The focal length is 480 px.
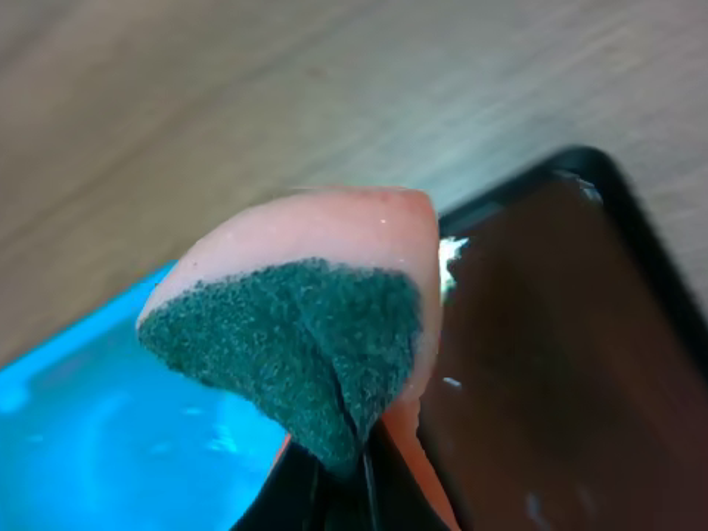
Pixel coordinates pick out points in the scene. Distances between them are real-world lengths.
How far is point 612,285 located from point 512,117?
0.413 feet

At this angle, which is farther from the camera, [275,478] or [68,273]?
[68,273]

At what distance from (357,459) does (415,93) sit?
30.9 centimetres

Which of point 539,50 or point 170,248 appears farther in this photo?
point 170,248

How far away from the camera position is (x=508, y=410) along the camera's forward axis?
318 millimetres

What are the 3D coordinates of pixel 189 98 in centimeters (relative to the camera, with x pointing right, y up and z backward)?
(-13.7, 13.9, -39.2)

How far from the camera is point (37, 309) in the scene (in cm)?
44.0

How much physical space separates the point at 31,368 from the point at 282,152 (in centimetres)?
31.2

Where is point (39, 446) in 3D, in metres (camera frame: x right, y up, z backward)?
(-0.294, -0.169, -0.435)

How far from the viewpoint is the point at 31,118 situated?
44.2 cm

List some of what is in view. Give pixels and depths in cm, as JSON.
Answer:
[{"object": "pink sponge", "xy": [313, 325], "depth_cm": 7.7}, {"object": "tray", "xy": [93, 441], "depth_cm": 41.7}]

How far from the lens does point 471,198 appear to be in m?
0.33

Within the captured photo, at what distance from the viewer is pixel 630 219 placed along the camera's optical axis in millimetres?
294

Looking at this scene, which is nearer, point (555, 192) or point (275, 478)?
point (275, 478)

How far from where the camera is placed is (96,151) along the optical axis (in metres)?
0.42

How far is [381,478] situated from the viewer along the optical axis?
67mm

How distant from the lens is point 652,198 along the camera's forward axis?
29.8 centimetres

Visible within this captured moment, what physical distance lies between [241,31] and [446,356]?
297 mm
